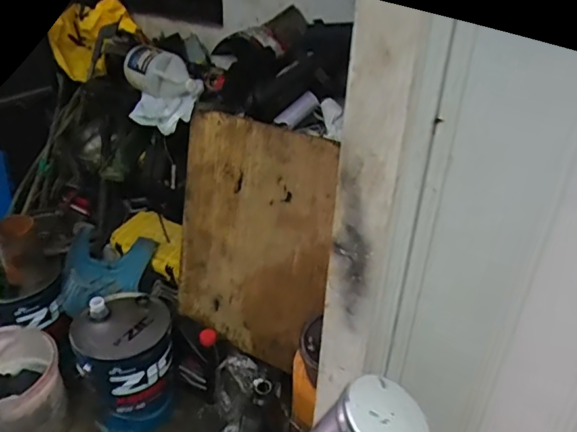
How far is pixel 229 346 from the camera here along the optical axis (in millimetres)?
1689

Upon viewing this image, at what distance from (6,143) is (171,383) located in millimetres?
1133

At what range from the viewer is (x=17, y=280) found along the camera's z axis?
1632mm

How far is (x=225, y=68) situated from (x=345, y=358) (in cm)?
119.9

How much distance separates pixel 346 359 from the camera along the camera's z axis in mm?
920

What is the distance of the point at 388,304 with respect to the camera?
32.24 inches

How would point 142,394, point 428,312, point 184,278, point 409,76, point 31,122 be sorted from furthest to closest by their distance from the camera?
point 31,122
point 184,278
point 142,394
point 428,312
point 409,76

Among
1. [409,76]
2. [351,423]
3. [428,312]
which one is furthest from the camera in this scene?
[428,312]

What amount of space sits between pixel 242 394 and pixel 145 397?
0.302 meters

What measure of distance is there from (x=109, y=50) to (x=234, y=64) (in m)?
0.467

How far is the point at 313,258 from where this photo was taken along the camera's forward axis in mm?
1484

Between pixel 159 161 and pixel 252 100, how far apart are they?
491mm

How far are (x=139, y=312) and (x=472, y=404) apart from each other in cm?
106.3

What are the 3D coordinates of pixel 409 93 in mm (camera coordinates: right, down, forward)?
(152, -154, 651)

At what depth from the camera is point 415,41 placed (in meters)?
0.648

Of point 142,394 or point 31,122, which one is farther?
point 31,122

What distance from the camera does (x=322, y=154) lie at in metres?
1.385

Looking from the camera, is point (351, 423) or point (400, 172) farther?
point (400, 172)

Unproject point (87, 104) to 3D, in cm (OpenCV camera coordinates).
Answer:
(-77.1, -42.9, 198.6)

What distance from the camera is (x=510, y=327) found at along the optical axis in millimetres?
753

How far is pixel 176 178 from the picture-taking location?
68.21 inches

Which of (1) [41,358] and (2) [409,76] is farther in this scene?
(1) [41,358]

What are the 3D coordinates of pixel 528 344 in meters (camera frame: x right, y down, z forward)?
(0.347, 0.186, 0.751)
